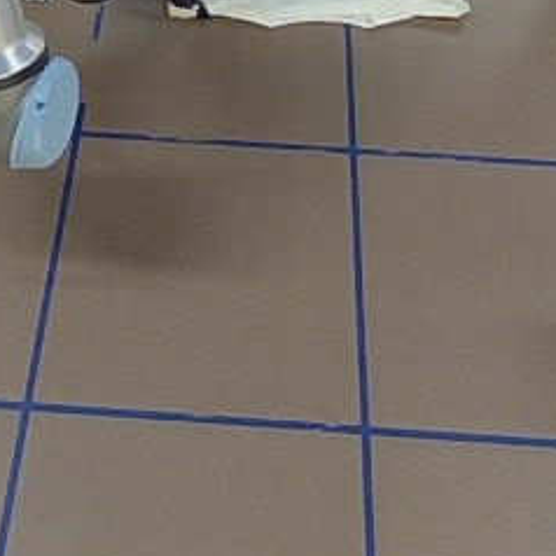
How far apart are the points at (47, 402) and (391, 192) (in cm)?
53.6
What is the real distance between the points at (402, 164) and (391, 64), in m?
0.190
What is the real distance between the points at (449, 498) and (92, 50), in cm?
80.5
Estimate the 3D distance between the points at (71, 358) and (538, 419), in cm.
56.0
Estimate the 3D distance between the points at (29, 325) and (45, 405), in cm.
10.6
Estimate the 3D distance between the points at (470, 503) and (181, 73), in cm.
70.8
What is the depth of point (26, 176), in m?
1.208
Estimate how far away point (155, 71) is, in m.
1.318
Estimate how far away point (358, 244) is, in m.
1.147
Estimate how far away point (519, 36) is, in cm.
136.5
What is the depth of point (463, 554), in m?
0.929
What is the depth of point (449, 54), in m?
1.346
